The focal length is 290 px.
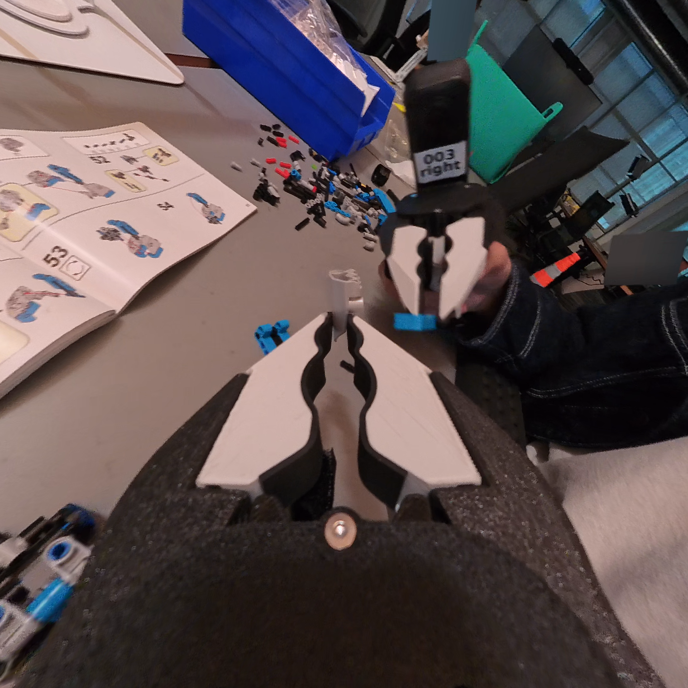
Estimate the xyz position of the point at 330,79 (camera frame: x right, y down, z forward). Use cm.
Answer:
(-1.8, -35.0, 38.3)

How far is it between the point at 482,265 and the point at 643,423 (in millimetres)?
269

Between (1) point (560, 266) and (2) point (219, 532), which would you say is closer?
(2) point (219, 532)

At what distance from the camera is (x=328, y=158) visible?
452 millimetres

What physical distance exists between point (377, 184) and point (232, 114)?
0.834 ft

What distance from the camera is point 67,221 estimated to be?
0.174m

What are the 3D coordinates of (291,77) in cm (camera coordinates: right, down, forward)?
(-7.2, -36.7, 39.8)

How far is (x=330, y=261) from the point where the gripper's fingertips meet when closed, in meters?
0.193

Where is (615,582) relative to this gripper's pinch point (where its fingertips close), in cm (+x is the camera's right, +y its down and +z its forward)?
(21.6, 20.4, 7.7)

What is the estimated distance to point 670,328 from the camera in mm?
287

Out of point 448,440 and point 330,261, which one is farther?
point 330,261

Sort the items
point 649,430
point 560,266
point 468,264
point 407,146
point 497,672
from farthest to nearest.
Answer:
point 560,266 → point 407,146 → point 649,430 → point 468,264 → point 497,672

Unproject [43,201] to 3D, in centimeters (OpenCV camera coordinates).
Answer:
(-17.9, -8.5, 17.2)

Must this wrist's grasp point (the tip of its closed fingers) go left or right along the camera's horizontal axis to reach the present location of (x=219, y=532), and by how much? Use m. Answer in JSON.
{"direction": "left", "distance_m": 0.022}

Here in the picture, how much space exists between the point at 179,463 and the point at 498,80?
1485mm

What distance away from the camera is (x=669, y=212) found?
4503 mm

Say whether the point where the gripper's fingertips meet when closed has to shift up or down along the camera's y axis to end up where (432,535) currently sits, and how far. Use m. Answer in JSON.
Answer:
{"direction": "down", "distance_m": 0.048}

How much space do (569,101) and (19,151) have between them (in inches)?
286.11

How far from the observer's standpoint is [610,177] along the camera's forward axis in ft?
15.993

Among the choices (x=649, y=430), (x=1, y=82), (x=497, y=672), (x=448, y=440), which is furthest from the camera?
(x=649, y=430)

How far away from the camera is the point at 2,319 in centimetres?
13.3

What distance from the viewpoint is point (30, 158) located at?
0.599 ft

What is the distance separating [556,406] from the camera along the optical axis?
0.355 metres

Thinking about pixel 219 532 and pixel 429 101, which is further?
pixel 429 101

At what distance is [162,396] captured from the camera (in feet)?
0.552

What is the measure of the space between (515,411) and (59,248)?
42.4 centimetres

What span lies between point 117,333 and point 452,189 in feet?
0.885
